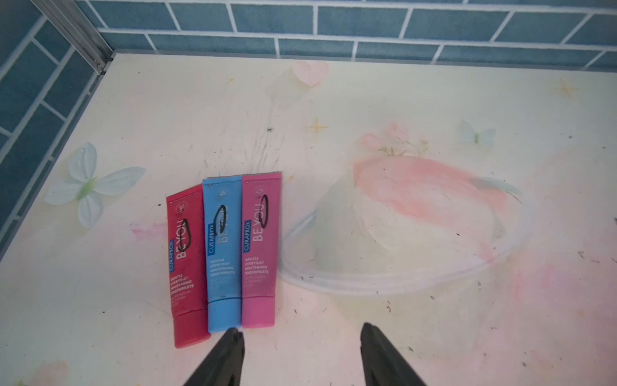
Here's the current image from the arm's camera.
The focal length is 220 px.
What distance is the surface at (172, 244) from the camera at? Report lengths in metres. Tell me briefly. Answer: Around 0.213 m.
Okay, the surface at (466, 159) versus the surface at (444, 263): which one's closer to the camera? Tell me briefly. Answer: Closer: the surface at (444, 263)
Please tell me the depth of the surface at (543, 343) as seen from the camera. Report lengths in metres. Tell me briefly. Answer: The surface at (543, 343) sits about 0.189 m away.
